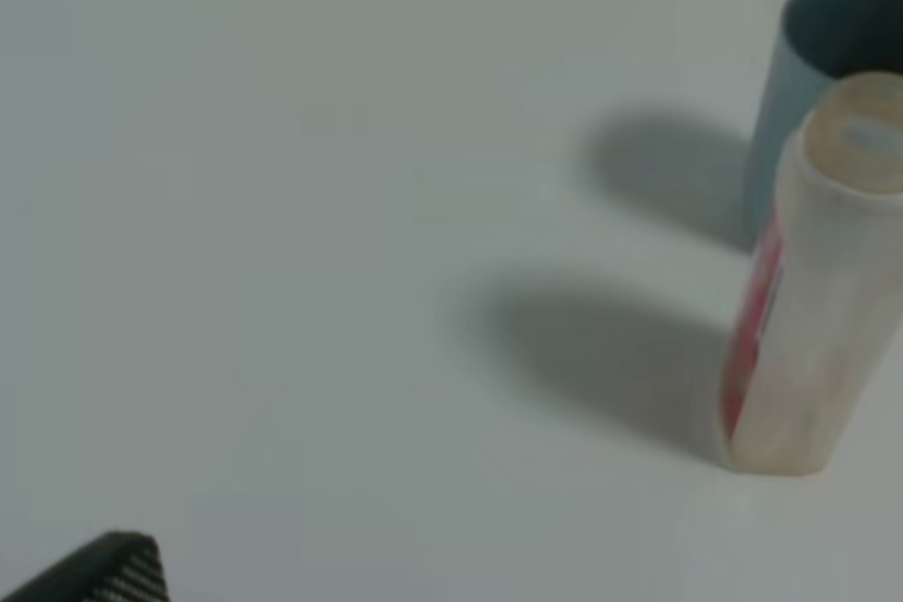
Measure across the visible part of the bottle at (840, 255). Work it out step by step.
Actual size ≈ 14.7 cm
Edges: (781, 473), (890, 74)
Apparent size = √((890 − 781)² + (473 − 74)²) = 414 px
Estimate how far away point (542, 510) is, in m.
0.376
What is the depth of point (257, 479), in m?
0.381
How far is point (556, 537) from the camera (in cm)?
37.0
